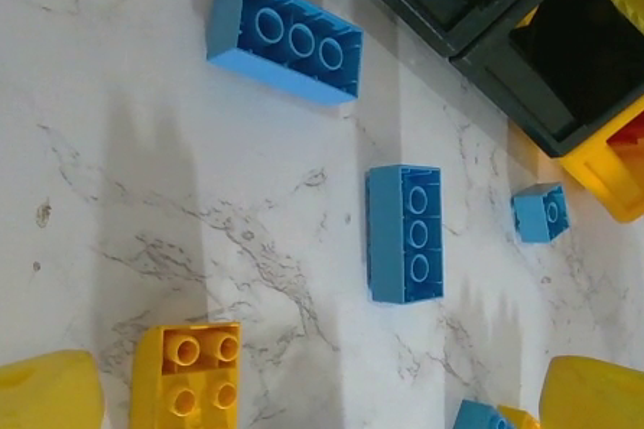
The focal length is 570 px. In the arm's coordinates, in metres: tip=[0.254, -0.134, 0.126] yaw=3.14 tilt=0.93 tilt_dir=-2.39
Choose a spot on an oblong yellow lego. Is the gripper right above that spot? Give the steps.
Oblong yellow lego: at (185, 419)
Where the gripper would land: (66, 314)
Error right in the image ≈ 0.033 m
Error up in the image ≈ -0.035 m
Image right, in the arm's axes = (cos(yaw), sin(yaw)) = (cos(3.14), sin(3.14)) = (-1.000, 0.002)
Image up, in the arm's axes = (-sin(yaw), cos(yaw)) = (-0.002, -1.000)
Move = error right × image right + error up × image up = 0.033 × (-1.000, 0.002) + (-0.035) × (-0.002, -1.000) = (-0.033, 0.035) m
Goal = tip + move = (0.254, -0.134) + (-0.033, 0.035) = (0.221, -0.099) m
Distance to move = √((-0.033)² + 0.035²) = 0.048 m
Lined up (within 0.02 m)? 0.048 ≥ 0.02, so no
